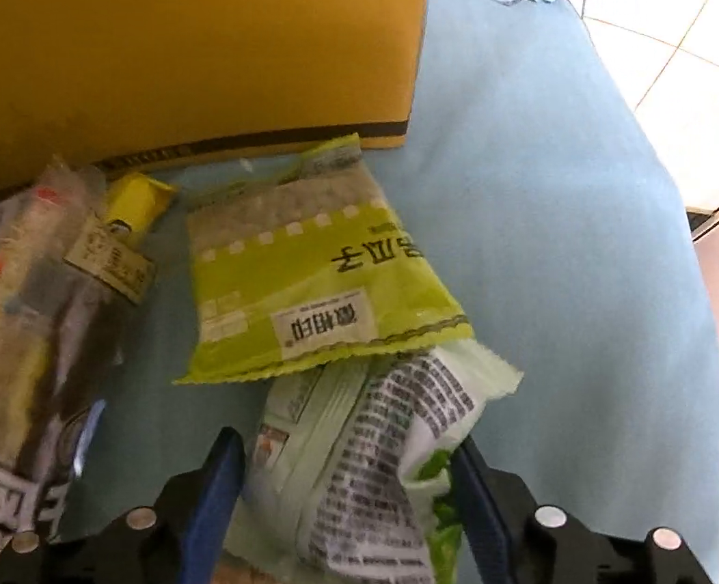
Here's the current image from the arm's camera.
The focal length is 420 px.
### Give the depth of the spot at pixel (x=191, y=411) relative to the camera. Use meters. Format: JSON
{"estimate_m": 0.140}

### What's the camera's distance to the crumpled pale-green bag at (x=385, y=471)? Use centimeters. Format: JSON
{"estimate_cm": 9.7}

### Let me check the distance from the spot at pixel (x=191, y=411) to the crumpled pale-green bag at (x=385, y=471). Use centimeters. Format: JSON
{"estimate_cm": 8.0}

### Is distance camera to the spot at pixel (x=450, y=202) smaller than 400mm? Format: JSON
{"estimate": true}

